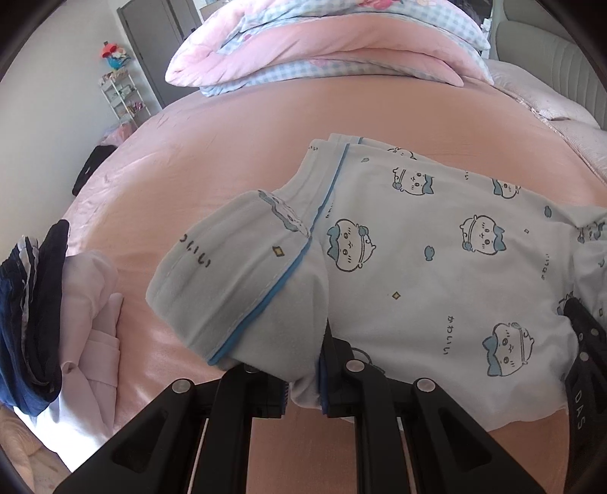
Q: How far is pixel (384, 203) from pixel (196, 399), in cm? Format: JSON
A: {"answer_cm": 15.6}
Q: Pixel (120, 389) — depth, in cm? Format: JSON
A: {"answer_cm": 12.6}
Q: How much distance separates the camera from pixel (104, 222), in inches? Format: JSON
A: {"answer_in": 11.7}
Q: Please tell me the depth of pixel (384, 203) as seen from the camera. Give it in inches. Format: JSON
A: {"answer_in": 6.0}
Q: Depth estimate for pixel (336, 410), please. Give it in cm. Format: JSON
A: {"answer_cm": 6.4}
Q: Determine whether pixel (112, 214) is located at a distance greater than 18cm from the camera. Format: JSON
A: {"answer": true}
